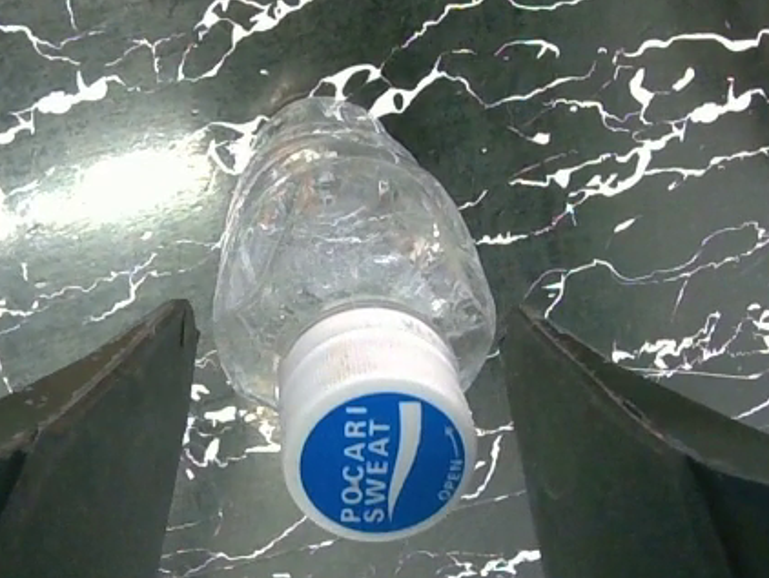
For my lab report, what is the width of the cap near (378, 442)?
Around 0.028 m across.
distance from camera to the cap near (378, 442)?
Estimated at 0.105 m.
